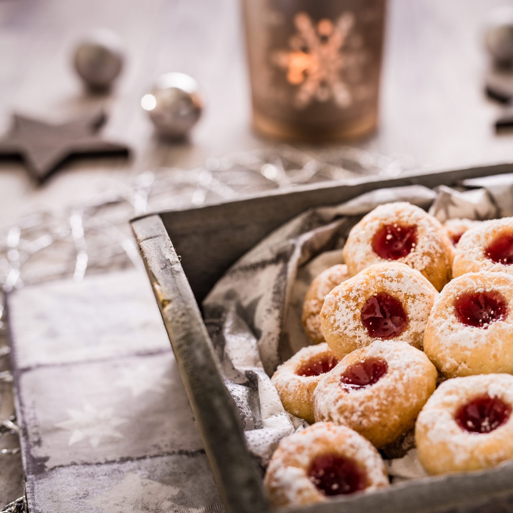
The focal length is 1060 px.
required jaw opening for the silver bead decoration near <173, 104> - 3cm
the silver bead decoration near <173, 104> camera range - 51cm
